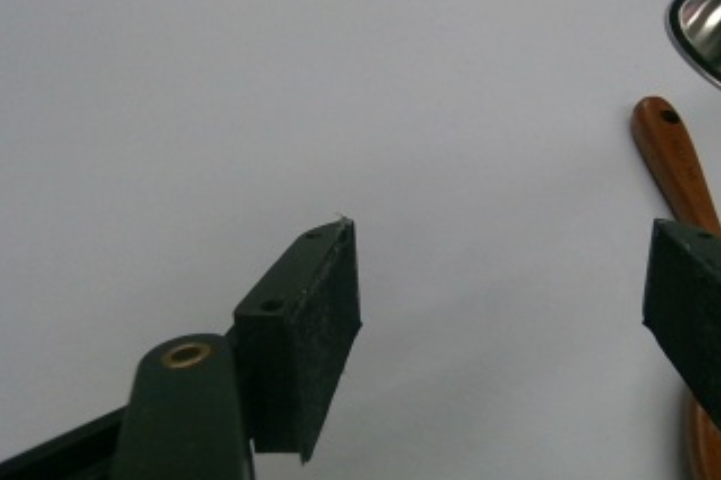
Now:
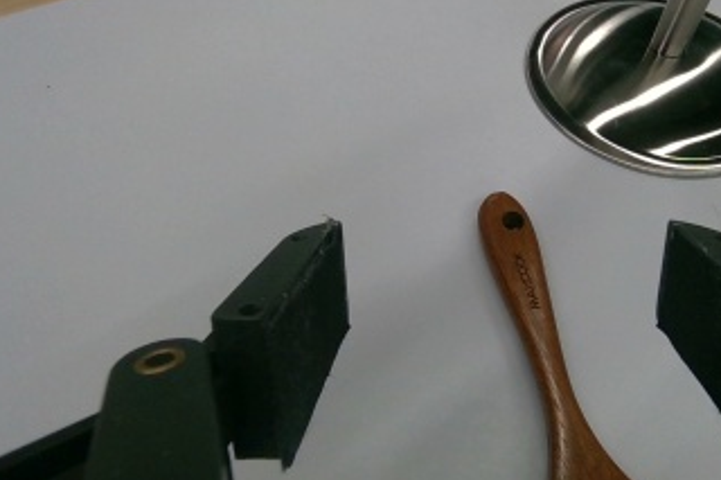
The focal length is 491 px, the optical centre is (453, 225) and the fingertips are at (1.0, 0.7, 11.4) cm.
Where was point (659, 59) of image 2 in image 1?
out of view
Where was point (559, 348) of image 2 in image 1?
[715, 214]
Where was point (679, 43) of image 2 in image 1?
out of view
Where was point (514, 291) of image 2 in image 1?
[673, 167]
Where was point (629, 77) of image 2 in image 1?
out of view
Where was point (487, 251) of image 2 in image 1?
[642, 138]
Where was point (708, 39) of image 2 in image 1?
out of view
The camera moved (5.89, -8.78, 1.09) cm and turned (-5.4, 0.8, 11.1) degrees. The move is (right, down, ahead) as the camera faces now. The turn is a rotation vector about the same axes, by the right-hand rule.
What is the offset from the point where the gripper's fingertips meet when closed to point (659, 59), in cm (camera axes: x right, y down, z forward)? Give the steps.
Same point in image 1: out of view, so can't triangulate
Depth by eye ≈ 27.4 cm
Right of the camera = (x − centre x) × depth ÷ focal length = (659 − 453) × 27.4 ÷ 491 = 11.5 cm
Down from the camera = (y − centre y) × depth ÷ focal length = (59 − 225) × 27.4 ÷ 491 = -9.3 cm
From the fingertips = (right, down, depth) − fingertips = (11.5, -9.3, 27.4) − (1.0, 0.7, 11.4) = (10.5, -10.0, 16.0) cm
Between the fingers? no
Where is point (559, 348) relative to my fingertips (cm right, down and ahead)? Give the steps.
Same point in image 1: (715, 214)
Lens distortion: small
With the camera's turn undone = (715, 214) rotated by (5.4, -0.8, -11.1) degrees = (698, 118)
Disparity in y = 118 − 348 = -230 px
Pixels from centre = 118 − 225 = -107 px
Depth = (focal length × move down − pixels from centre × move ahead) ÷ disparity = (491 × (-8.78) − (-107) × 1.09) ÷ (-230) = (-4310.98 − (-116.63)) ÷ (-230) = -4194.35 ÷ (-230) = 18.2 cm
Right of the camera = (x − centre x) × depth ÷ focal length = (559 − 453) × 18.2 ÷ 491 = 3.9 cm
Down from the camera = (y − centre y) × depth ÷ focal length = (348 − 225) × 18.2 ÷ 491 = 4.6 cm
From the fingertips = (right, down, depth) − fingertips = (3.9, 4.6, 18.2) − (1.0, 0.7, 11.4) = (2.9, 3.9, 6.8) cm
Between the fingers? no
